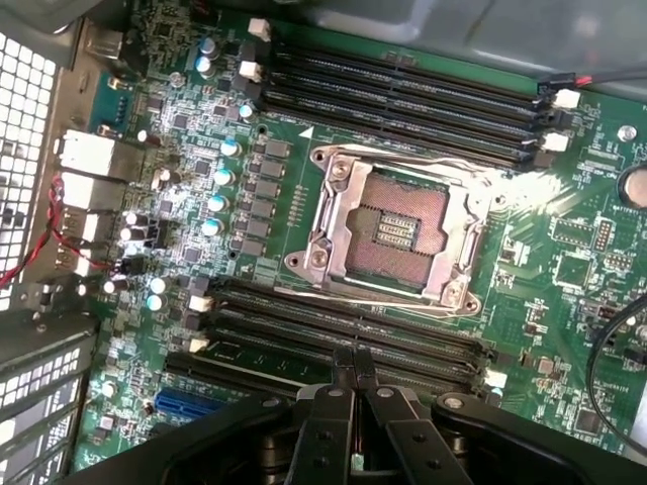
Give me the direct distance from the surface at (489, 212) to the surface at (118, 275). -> Approximately 195 millimetres.
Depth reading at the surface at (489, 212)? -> 199 millimetres.
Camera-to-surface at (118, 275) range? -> It's 210 millimetres away.
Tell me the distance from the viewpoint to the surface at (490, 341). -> 203 millimetres.
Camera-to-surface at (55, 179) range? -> It's 181 millimetres away.
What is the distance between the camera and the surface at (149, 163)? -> Roughly 209 millimetres from the viewpoint.
